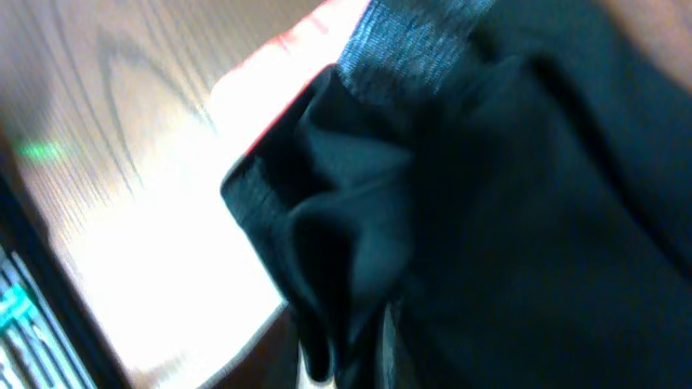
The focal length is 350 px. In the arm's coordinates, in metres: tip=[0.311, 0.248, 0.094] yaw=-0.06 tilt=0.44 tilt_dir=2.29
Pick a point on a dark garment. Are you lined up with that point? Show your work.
Dark garment: pixel (474, 205)
Going straight down, the gripper lands at: (401, 238)
Gap right in the picture: about 0.035 m
Gap up in the picture: about 0.021 m
Picture right, in the arm's axes = (cos(yaw), sin(yaw)) = (cos(-0.06), sin(-0.06)) = (0.998, -0.060)
Picture up, in the arm's axes = (-sin(yaw), cos(yaw)) = (0.060, 0.998)
Move = gap right * picture right + gap up * picture up = 0.035 * (0.998, -0.060) + 0.021 * (0.060, 0.998) = (0.036, 0.019) m
Target = tip + move = (0.311, 0.248) + (0.036, 0.019) = (0.347, 0.267) m
Length of the move = sqrt(0.036^2 + 0.019^2) = 0.041 m
Lined up (within 0.02 m)? 0.041 >= 0.02, so no
